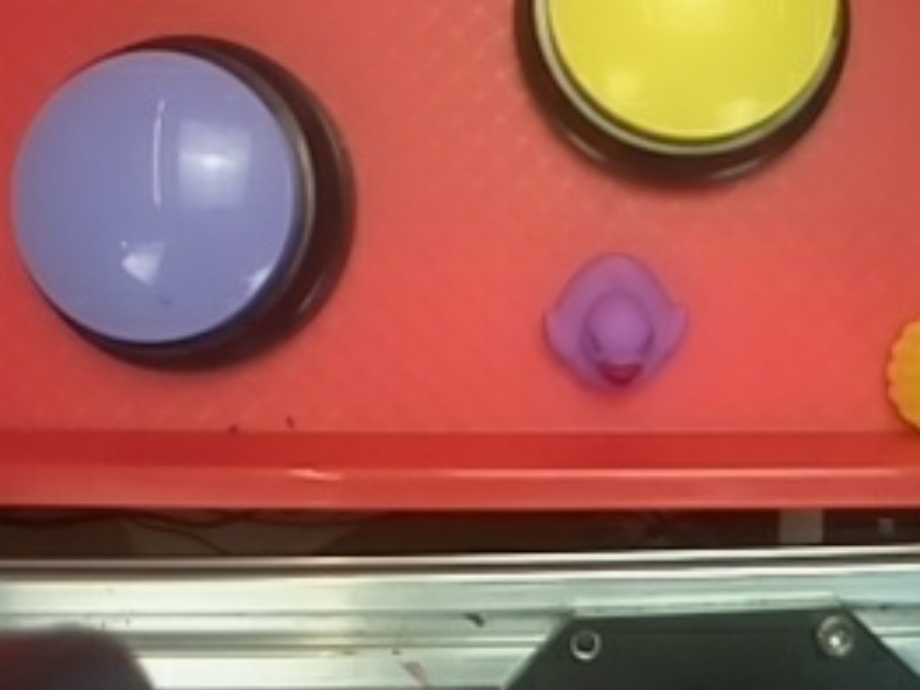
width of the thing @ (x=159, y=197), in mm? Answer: 72 millimetres
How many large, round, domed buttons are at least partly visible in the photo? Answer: Two large, round, domed buttons are at least partly visible.
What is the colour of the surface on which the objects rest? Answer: The surface on which the objects rest is red.
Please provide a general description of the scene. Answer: The scene shows a flat surface with a raised edge, viewed from above, holding large domed buttons, a small toy duck and a partly visible object with a scalloped edge. Below the surface is a metallic rail with a dark plate fastened to it.
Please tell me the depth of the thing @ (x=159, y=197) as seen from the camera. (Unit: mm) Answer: 273 millimetres
